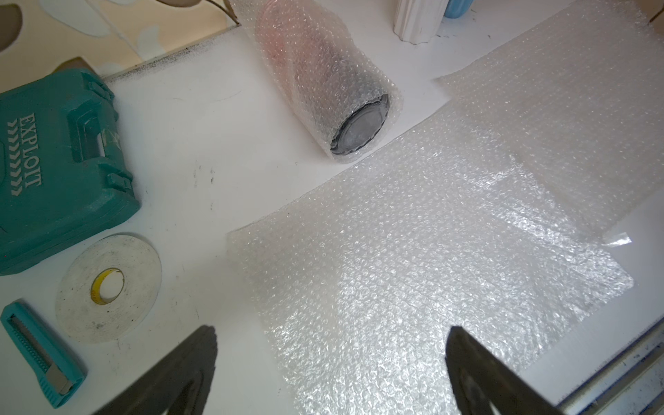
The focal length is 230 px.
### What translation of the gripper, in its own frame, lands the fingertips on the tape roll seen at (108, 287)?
0.286 meters to the left, then 0.135 meters down, then 0.158 meters forward

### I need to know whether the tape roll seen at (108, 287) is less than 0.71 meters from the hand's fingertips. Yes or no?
yes

